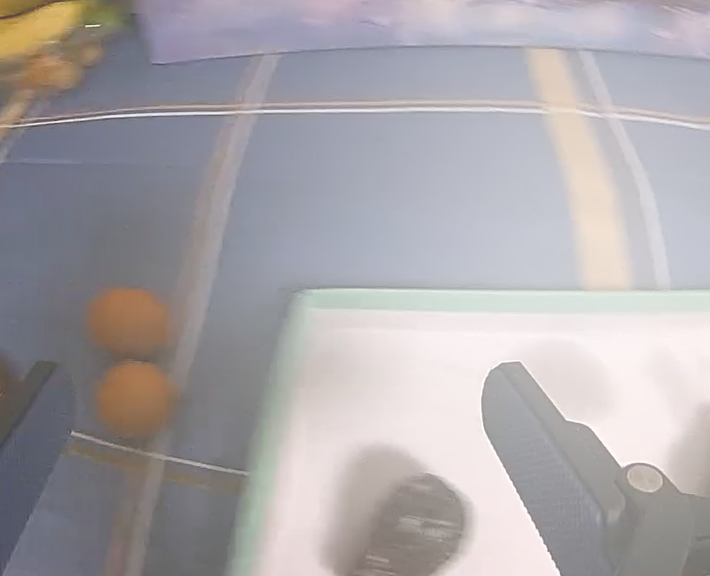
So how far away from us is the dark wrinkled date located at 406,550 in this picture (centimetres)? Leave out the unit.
17.2
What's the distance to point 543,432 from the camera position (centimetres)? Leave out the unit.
8.9
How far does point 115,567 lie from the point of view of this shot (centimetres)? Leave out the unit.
19.7
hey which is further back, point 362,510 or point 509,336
point 509,336
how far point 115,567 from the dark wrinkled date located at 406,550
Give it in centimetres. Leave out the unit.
12.7
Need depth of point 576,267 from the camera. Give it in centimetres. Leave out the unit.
24.9
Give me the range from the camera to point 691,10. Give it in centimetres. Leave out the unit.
30.3
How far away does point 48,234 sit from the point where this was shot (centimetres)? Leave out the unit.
29.5
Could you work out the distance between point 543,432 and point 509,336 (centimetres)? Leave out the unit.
15.3
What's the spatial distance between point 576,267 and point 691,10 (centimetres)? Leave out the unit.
24.5
